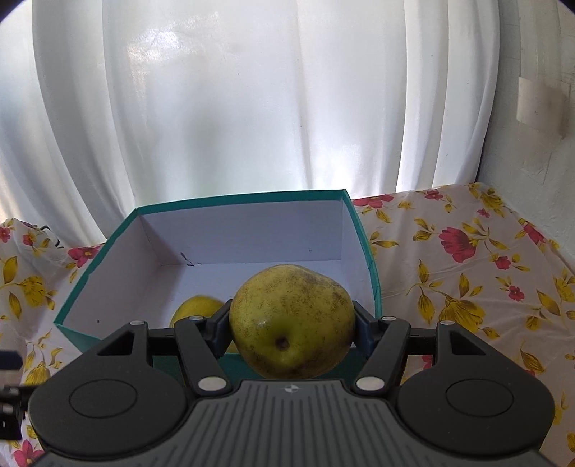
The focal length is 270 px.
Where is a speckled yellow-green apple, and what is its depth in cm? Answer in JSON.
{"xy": [292, 318], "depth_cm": 9.4}
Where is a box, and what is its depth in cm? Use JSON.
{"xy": [174, 252], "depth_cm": 37.2}
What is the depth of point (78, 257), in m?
0.420
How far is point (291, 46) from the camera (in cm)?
31.4
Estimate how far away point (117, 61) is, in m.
0.258
